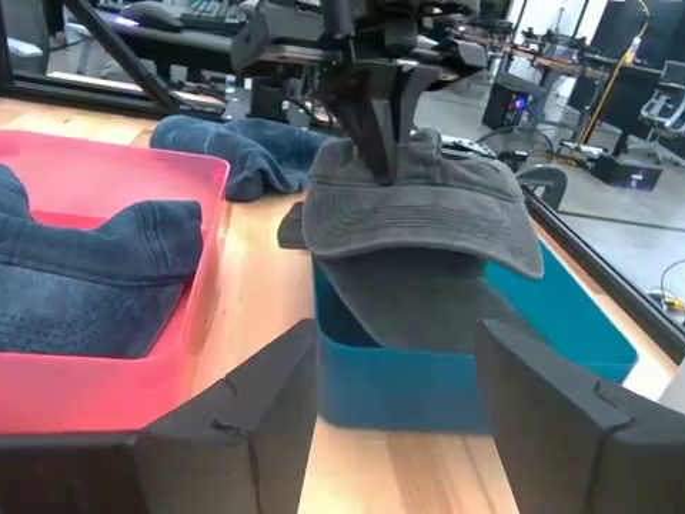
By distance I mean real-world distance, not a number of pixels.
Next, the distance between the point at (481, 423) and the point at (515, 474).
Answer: Roughly 0.21 m in a straight line.
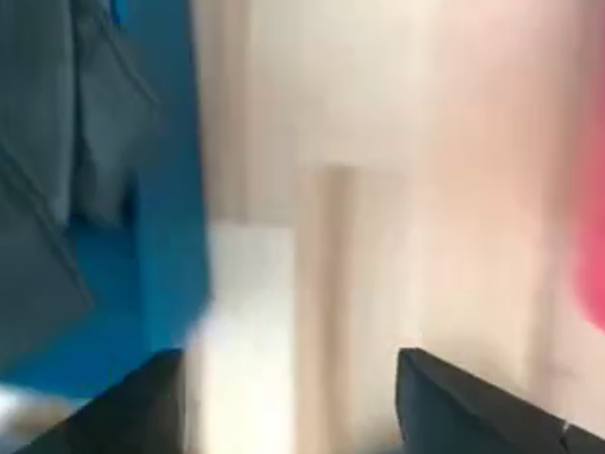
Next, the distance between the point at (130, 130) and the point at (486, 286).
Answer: Roughly 0.14 m in a straight line.
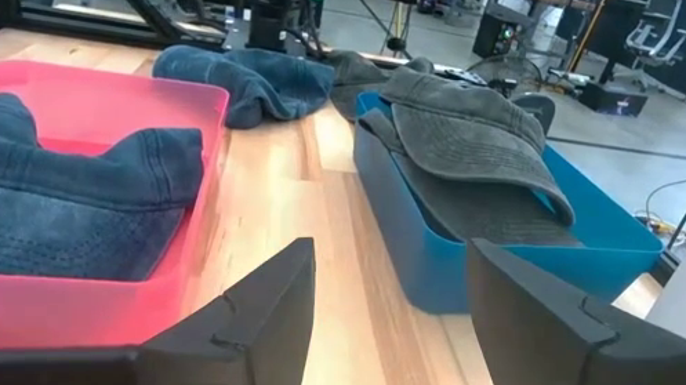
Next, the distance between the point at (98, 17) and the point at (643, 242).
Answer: Roughly 0.78 m in a straight line.
